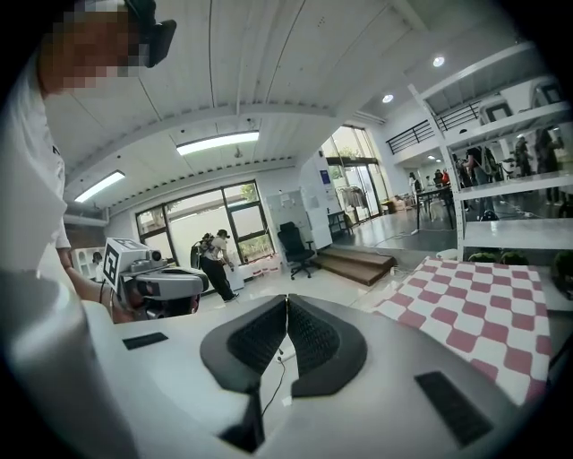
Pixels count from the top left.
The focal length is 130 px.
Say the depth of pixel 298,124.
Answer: Approx. 218 centimetres
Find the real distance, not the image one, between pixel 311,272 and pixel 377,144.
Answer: Approx. 678 centimetres
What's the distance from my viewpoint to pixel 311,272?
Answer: Approx. 281 centimetres
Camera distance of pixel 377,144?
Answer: Approx. 520 centimetres
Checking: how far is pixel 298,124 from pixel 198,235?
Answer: Approx. 348 centimetres
